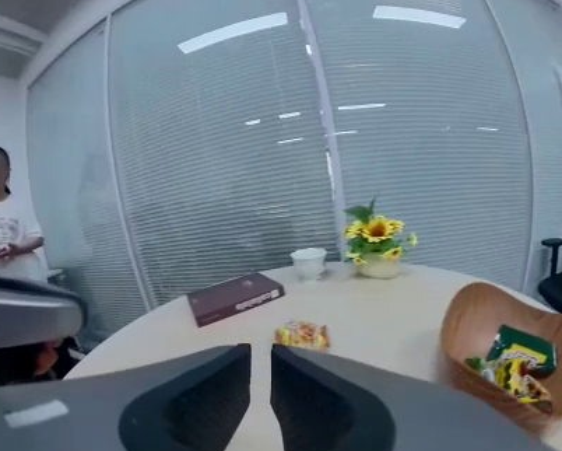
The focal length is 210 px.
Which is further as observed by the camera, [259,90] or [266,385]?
[259,90]

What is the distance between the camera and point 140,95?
0.865 meters

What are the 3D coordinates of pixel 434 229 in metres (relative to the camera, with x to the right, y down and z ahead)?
(0.660, 0.006, 0.808)

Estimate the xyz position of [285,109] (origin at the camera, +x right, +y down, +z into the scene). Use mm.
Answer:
(23, -474, 817)

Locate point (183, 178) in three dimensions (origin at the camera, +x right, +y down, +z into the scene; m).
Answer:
(-0.446, -0.222, 0.913)

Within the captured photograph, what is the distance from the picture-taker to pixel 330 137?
2.625ft

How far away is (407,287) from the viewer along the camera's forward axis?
0.479m

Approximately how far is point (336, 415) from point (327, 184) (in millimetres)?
842

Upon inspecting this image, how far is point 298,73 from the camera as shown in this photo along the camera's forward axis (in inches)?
30.83

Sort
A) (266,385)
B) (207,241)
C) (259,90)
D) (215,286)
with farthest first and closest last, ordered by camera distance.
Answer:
(207,241), (259,90), (215,286), (266,385)

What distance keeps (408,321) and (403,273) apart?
0.799 feet

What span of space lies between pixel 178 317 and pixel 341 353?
0.410 meters

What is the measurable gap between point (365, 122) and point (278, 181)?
423 mm

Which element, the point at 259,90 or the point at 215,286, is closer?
the point at 215,286

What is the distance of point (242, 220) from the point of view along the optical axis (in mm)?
915

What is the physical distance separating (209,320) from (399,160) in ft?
2.863

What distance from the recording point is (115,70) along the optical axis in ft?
2.787

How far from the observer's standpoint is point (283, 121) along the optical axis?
0.826 meters

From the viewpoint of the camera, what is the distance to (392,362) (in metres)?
0.263

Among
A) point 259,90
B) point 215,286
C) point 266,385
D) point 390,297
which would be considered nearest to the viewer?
point 266,385

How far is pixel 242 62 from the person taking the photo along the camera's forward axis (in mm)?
797

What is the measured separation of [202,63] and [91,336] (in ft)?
6.695

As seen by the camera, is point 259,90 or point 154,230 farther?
point 154,230
